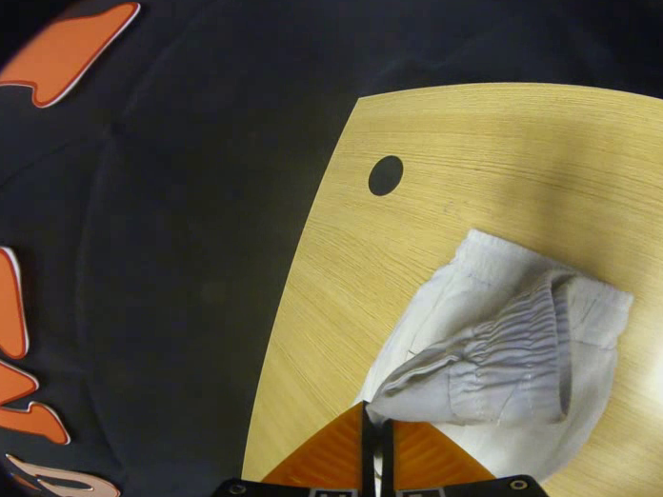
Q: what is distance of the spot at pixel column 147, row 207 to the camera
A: That's 12.7 inches.
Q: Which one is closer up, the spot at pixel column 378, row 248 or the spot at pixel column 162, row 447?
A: The spot at pixel column 378, row 248.
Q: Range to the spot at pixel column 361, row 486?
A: Its depth is about 2.5 inches.
